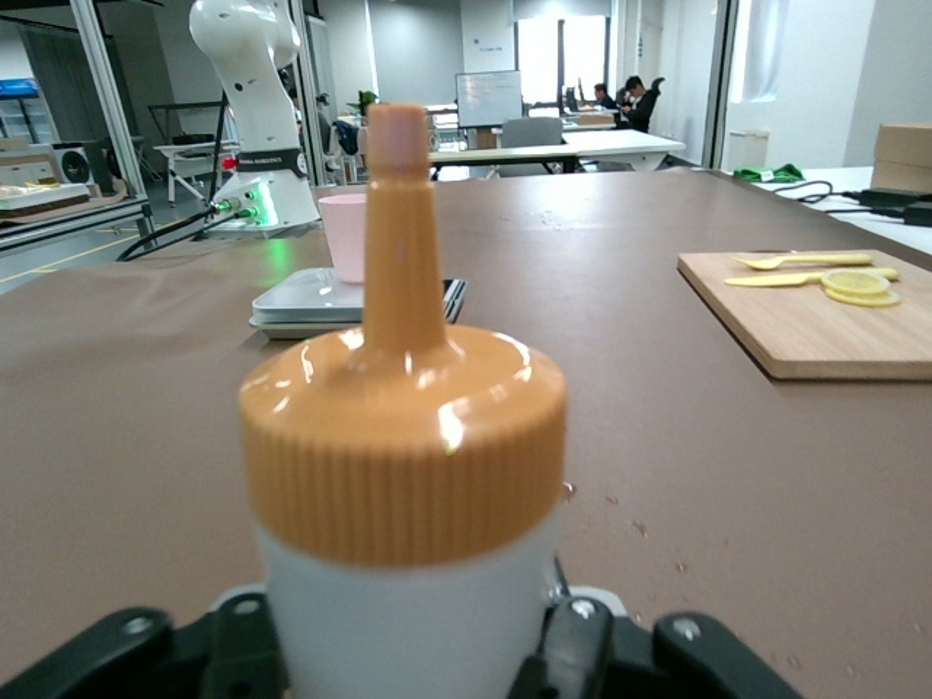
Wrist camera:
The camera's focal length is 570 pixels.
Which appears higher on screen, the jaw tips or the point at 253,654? the jaw tips
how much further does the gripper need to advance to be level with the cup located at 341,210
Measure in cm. approx. 40.2 cm
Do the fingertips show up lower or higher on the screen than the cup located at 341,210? lower
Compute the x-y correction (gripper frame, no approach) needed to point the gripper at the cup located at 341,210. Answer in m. left: 0.109 m / up: 0.152 m
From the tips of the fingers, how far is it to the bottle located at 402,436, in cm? approx. 9.6 cm
